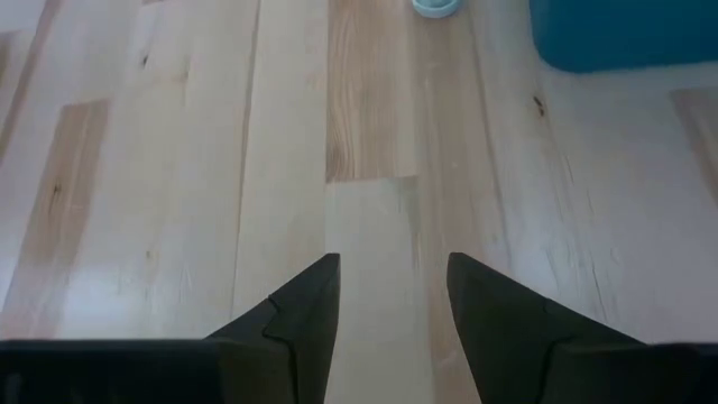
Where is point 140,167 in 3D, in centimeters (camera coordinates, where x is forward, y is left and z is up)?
(20.3, 12.3, 2.1)

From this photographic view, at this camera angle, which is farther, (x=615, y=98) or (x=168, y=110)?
(x=168, y=110)

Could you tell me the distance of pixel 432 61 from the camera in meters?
0.187

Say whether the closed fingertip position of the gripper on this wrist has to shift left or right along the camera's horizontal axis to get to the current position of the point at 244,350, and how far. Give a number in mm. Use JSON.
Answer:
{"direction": "left", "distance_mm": 24}

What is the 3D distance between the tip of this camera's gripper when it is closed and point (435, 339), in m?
0.054

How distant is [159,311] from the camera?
173mm

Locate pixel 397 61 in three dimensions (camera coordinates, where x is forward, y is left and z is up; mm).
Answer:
(192, -19, 75)

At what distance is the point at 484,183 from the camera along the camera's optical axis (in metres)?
0.162

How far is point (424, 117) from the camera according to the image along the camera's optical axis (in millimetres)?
178

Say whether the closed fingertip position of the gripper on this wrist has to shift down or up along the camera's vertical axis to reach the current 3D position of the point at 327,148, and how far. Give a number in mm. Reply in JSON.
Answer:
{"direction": "up", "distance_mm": 47}

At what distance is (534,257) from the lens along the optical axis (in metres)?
0.148

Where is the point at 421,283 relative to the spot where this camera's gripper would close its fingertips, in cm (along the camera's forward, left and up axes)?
(4.4, -1.5, -1.4)

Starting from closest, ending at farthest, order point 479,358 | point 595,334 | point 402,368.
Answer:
point 595,334 → point 479,358 → point 402,368

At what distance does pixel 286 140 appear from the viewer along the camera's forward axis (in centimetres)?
19.0

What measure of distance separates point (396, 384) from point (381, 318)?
0.026 metres

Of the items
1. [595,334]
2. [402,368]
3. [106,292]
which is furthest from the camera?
[106,292]

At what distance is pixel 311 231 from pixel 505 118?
0.104 meters

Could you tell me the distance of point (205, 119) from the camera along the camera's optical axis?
0.205m

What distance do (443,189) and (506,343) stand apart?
9.9 cm

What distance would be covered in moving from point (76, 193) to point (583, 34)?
0.877 feet

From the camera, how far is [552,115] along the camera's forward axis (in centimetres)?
16.5

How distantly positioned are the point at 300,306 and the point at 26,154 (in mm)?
254

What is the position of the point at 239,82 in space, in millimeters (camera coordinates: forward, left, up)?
(209, 70, 70)

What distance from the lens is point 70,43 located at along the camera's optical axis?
25.1 cm

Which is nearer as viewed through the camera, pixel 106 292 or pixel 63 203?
pixel 106 292

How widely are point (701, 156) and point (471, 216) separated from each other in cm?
9.4

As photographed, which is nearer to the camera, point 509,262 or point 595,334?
point 595,334
